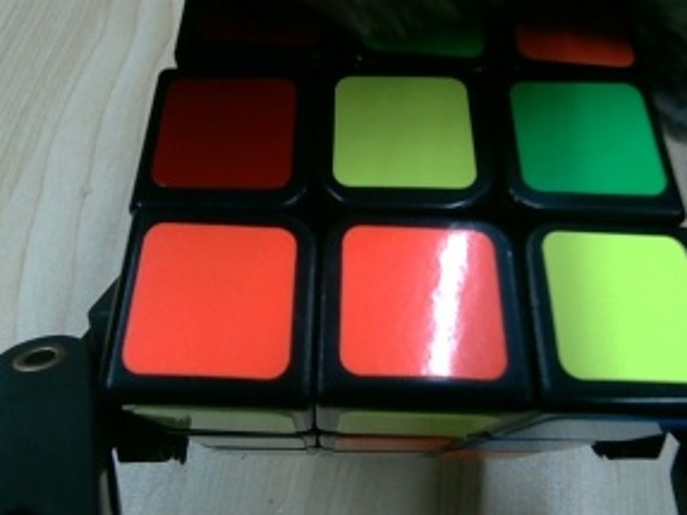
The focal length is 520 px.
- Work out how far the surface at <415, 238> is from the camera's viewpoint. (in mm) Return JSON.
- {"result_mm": 65}
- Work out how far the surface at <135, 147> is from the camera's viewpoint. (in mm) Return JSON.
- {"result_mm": 172}
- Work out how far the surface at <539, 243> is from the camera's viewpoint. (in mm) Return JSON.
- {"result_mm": 66}
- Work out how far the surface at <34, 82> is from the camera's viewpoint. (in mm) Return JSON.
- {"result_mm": 189}
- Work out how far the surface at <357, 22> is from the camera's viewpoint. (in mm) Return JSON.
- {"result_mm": 78}
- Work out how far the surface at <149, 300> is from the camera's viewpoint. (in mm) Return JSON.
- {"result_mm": 62}
